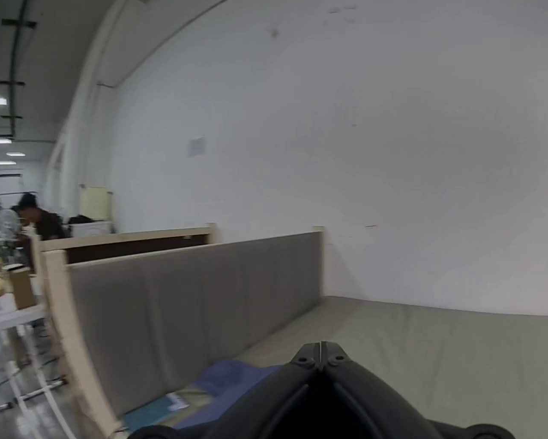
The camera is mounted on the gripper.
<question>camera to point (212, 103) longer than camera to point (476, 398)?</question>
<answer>Yes</answer>
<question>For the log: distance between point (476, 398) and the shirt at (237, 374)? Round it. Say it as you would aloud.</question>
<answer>Sixty-three centimetres</answer>
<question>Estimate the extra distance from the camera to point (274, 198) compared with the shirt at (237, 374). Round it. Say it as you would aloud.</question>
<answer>Ninety-five centimetres</answer>
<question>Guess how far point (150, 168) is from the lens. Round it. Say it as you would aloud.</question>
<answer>Two hundred forty-eight centimetres</answer>
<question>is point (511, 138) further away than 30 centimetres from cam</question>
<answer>Yes</answer>
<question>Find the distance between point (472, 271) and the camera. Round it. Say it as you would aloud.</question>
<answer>Eighty-six centimetres</answer>
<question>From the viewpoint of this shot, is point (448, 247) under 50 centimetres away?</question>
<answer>No</answer>
